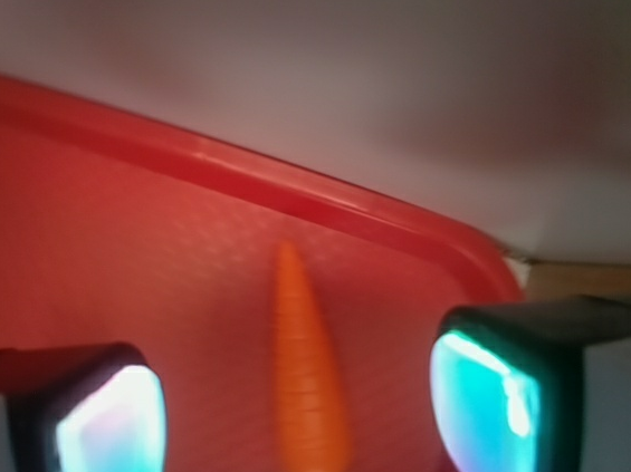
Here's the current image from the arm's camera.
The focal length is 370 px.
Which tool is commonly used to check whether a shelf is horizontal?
A spirit level
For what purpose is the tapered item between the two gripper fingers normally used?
Eating or cooking
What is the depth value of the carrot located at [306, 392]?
around 15.7 cm
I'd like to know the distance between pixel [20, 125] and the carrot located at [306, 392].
around 17.3 cm
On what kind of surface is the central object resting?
A red surface with a raised rim
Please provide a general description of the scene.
A long, tapered orange object resembling a carrot lies on a red surface with a raised rim. Two dark gripper fingers with shiny, pale blue-green inner faces appear at the lower left and right. A plain greyish area lies beyond the rim, and a small brown patch is visible at the right edge.
